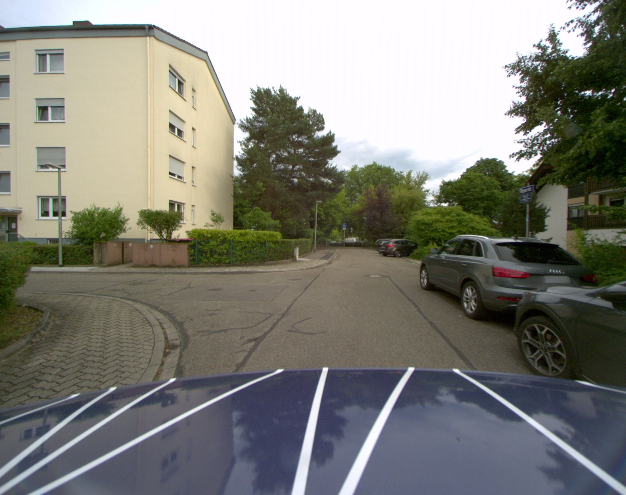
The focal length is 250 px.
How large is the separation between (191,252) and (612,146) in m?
13.4

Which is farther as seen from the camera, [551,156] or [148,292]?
[148,292]

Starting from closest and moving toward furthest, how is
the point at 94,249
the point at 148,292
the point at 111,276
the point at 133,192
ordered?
the point at 148,292 < the point at 111,276 < the point at 94,249 < the point at 133,192

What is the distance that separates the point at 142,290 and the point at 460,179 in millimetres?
37243

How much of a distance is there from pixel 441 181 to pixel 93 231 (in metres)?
36.7

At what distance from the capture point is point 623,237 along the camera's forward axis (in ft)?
16.9

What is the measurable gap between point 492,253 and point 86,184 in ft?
64.3

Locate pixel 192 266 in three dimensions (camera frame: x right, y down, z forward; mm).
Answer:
(-5348, 821, 11758)

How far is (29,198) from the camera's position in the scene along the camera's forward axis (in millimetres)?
15423

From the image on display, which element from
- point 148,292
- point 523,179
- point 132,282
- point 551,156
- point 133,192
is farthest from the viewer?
point 523,179

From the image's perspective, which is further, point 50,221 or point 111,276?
point 50,221

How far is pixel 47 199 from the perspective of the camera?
15428mm

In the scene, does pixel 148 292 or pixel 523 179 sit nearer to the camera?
pixel 148 292

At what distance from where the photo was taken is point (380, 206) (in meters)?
34.1

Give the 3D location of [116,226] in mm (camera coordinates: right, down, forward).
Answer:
(-9588, -1027, 13039)

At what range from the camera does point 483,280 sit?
13.6ft

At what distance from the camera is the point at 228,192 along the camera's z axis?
24418 millimetres

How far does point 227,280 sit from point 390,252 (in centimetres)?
1412

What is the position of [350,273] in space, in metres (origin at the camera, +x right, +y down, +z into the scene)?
(1.77, 1.17, 11.47)

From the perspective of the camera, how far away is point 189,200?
59.6 ft

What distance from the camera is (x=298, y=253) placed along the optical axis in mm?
16311

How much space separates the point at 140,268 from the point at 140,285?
3.75m

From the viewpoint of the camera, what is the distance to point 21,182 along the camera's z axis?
1541 centimetres
